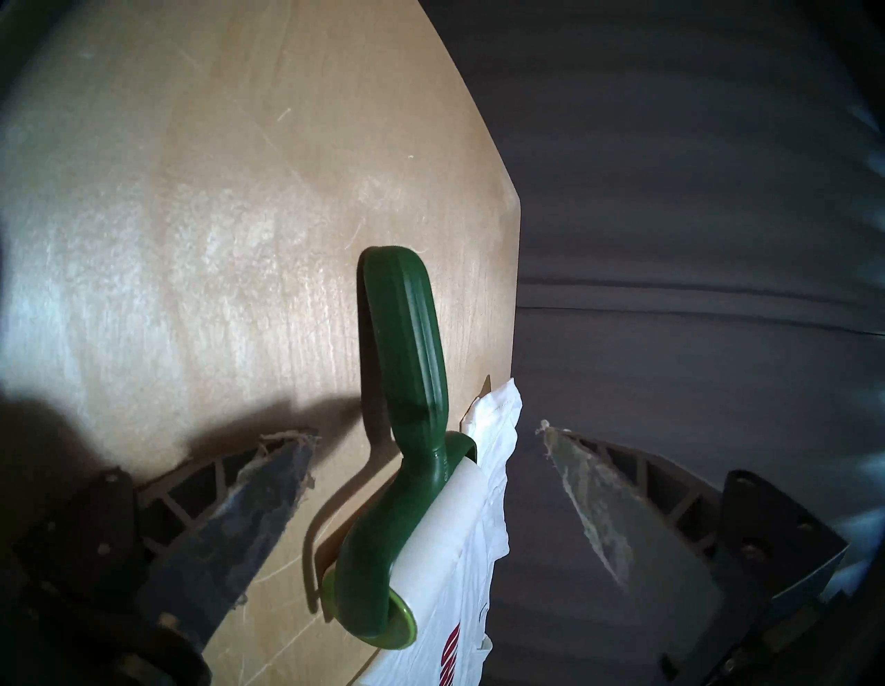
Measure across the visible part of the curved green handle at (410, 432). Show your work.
True span ≈ 15.2 cm
Edges: (387, 647), (428, 276)
Apparent span = √((428 − 387)² + (647 − 276)²) = 373 px
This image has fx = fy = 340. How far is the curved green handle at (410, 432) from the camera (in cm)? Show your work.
Distance = focal length × true span / apparent span = 340 × 15.2 / 373 = 13.9 cm
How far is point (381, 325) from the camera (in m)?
0.14
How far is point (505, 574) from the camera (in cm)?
111.9
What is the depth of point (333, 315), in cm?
12.6
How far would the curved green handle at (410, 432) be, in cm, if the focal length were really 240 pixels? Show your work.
Distance = focal length × true span / apparent span = 240 × 15.2 / 373 = 9.8 cm
